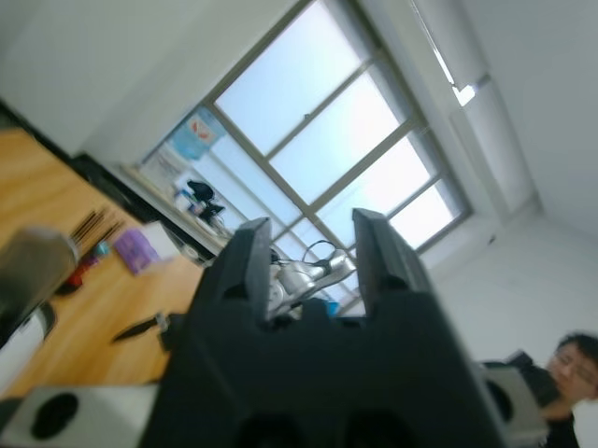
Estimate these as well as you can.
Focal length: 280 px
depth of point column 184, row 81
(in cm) The camera is 184.6cm from point column 184, row 81.
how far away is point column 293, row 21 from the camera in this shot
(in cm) The depth is 207.7cm.
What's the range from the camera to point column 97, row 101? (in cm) Somewhere near 177.1cm.
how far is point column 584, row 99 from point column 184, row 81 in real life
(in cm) About 248.3cm, straight-line.
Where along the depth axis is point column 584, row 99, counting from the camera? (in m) It's 1.572m away.
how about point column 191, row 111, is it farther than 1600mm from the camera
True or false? true
